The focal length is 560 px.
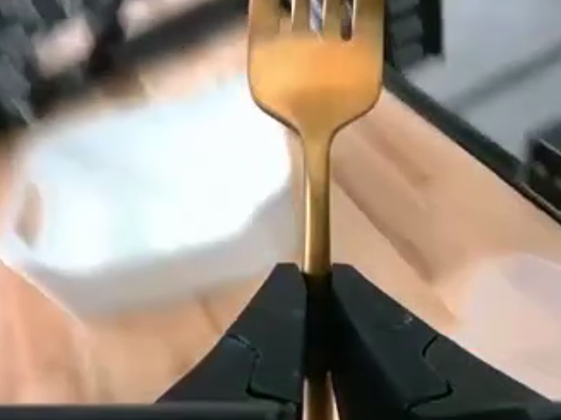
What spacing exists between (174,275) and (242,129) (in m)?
0.141

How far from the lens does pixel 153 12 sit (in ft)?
2.224

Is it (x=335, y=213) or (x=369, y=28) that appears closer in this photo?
(x=369, y=28)

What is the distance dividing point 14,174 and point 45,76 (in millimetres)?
142

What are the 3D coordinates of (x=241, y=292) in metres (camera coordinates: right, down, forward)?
(-0.027, 0.055, 0.378)

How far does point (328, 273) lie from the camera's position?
10.0 cm

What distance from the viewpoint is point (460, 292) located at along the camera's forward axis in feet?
1.122

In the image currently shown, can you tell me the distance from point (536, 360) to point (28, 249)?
0.313 meters

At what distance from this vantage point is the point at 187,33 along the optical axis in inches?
24.79

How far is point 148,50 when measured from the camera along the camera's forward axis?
0.622m

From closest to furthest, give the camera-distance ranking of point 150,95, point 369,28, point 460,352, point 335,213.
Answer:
1. point 460,352
2. point 369,28
3. point 335,213
4. point 150,95

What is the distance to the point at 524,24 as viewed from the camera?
5.624ft

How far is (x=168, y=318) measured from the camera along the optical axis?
0.379 m

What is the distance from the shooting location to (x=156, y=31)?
0.642 metres

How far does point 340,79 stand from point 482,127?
0.363m

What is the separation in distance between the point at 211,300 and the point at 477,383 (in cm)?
32.6

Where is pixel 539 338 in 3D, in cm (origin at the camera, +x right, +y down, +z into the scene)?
(14.3, 7.1, 31.0)

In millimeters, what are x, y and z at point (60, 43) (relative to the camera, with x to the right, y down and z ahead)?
(-279, -211, 691)

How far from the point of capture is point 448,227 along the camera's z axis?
37.6cm

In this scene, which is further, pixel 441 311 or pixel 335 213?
pixel 335 213

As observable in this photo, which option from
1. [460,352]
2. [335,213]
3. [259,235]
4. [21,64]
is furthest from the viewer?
[21,64]

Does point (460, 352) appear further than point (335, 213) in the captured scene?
No

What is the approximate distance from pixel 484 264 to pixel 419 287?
4.3 cm
